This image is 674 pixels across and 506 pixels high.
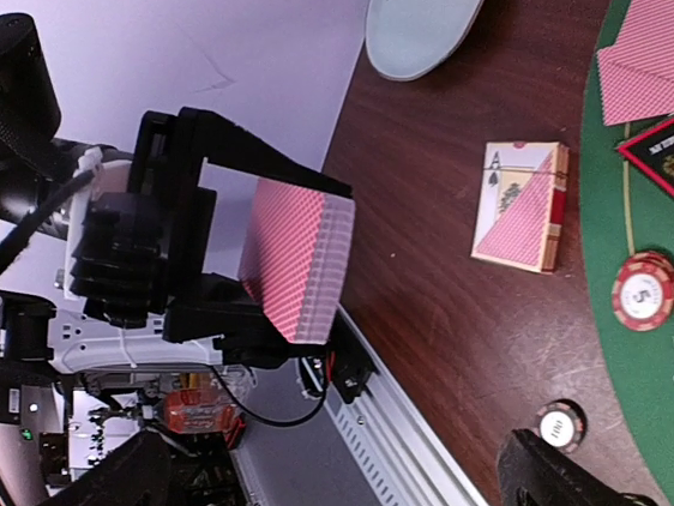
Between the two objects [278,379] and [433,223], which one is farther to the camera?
[278,379]

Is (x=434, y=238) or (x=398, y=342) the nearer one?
(x=434, y=238)

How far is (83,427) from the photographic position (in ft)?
9.615

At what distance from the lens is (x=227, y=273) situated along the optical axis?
68.2cm

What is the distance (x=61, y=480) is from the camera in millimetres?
2654

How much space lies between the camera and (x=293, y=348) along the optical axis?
1.517ft

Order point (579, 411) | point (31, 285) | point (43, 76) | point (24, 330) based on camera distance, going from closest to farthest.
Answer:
point (43, 76) < point (579, 411) < point (24, 330) < point (31, 285)

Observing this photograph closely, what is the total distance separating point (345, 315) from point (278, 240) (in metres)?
0.322

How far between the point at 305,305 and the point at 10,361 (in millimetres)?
368

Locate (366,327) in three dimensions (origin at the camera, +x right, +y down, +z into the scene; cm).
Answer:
(3.3, 8.5, 45.6)

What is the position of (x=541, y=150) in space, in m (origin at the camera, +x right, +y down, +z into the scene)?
(0.143, -0.071, 0.254)

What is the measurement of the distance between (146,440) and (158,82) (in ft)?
1.650

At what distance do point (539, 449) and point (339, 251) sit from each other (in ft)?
0.343

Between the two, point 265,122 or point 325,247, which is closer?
point 325,247

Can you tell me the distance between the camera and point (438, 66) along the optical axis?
1.222 ft

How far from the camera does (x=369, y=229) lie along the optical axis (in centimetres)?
46.1

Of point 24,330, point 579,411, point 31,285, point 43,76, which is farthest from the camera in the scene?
point 31,285

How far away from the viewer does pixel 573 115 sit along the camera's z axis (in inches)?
9.80

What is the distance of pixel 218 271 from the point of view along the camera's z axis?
673mm

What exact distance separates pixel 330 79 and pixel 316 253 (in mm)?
469

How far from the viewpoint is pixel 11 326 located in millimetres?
329

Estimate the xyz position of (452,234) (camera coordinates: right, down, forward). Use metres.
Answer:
(0.103, -0.016, 0.353)

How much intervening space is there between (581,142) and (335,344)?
1.165ft
